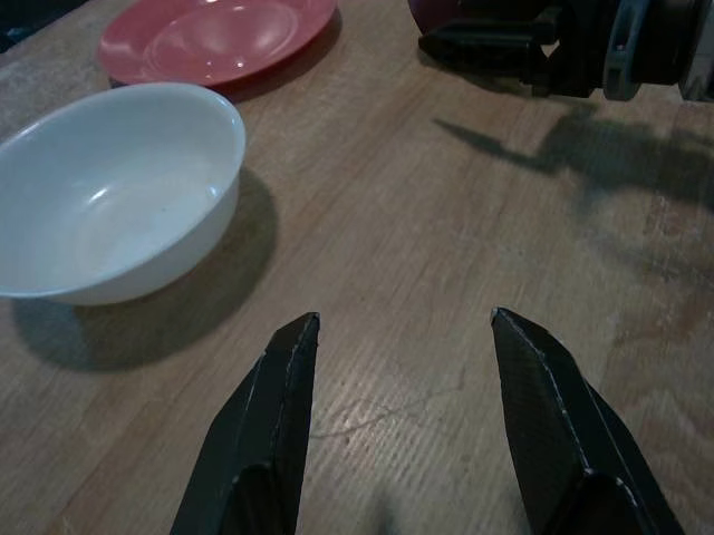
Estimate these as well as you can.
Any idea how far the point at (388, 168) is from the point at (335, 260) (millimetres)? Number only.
75
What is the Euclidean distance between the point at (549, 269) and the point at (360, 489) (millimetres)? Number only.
134
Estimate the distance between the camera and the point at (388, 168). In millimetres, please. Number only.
281
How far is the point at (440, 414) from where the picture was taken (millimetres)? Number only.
188
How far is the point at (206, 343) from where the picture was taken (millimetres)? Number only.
222
